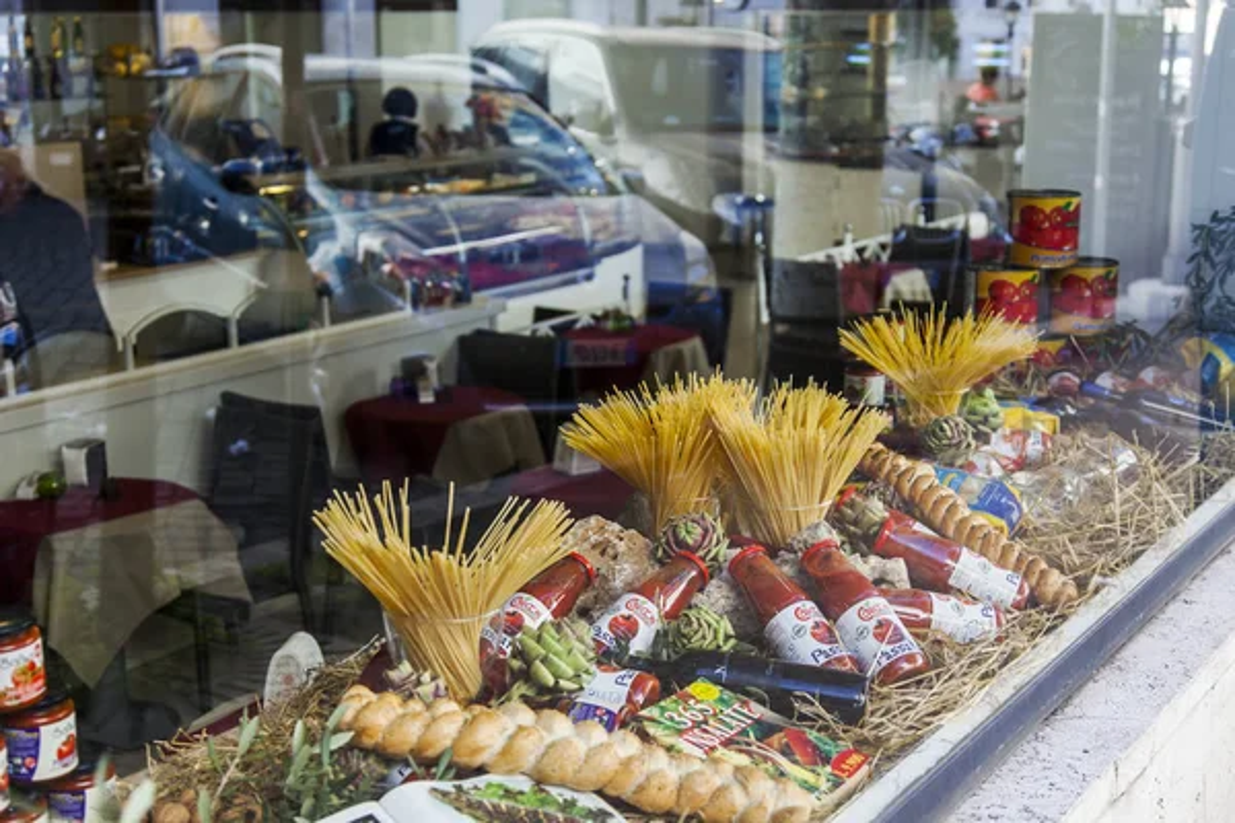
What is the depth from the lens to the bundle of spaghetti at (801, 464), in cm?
189.0
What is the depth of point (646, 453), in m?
1.909
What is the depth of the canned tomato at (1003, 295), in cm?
267.8
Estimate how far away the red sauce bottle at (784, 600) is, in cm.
171.1
